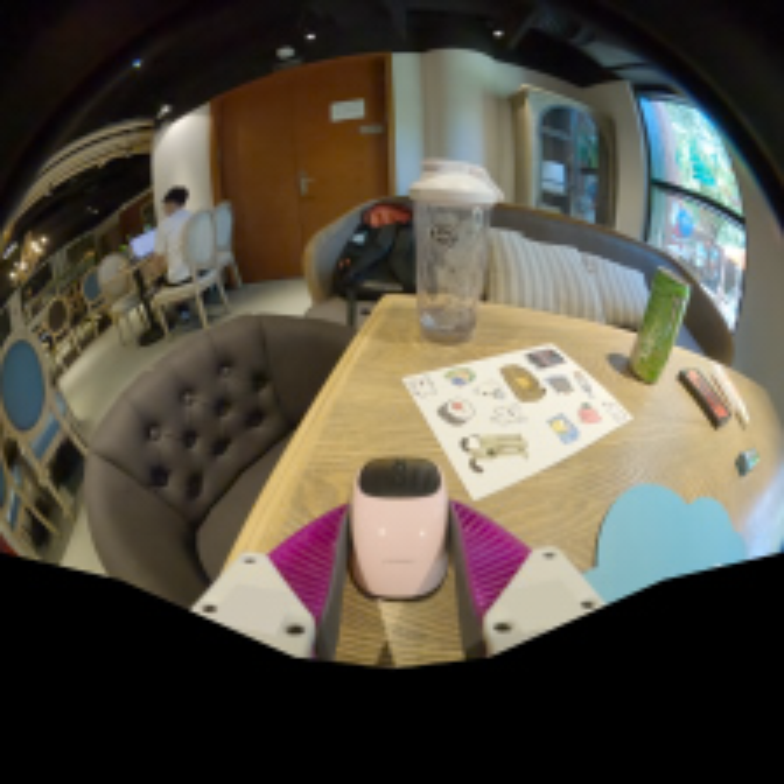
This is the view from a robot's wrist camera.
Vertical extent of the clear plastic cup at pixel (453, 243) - 162 mm
